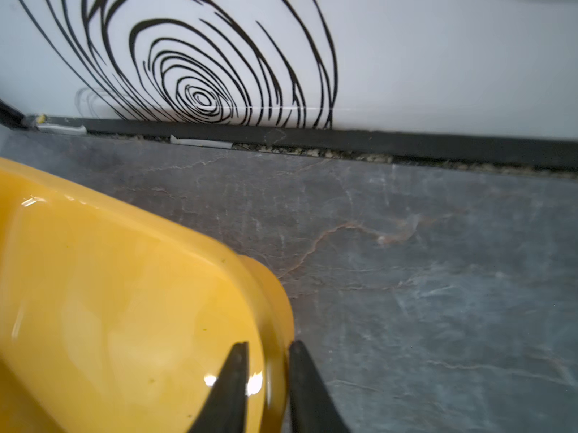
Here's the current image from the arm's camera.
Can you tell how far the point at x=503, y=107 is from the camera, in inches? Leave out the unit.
7.7
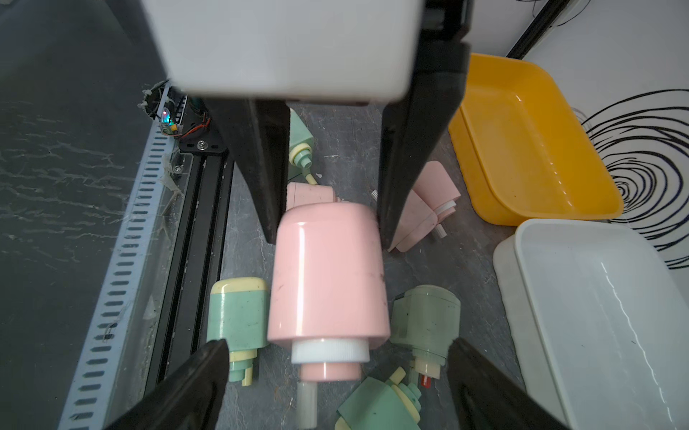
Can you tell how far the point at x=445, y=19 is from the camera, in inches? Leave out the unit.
3.4
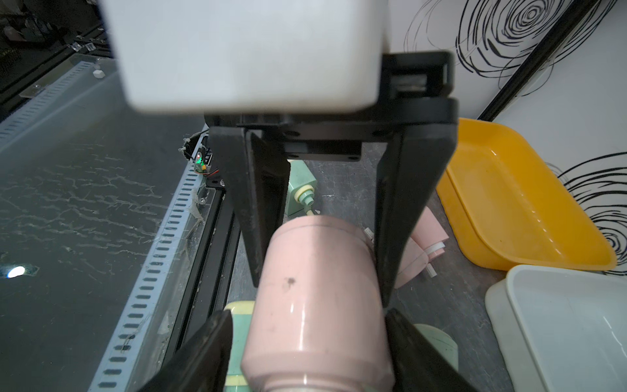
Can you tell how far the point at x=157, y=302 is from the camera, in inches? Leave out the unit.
12.0
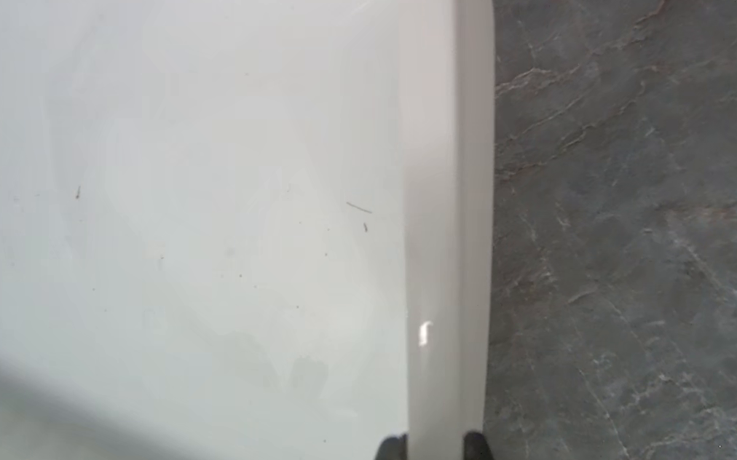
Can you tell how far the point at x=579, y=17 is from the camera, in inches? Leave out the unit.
7.0
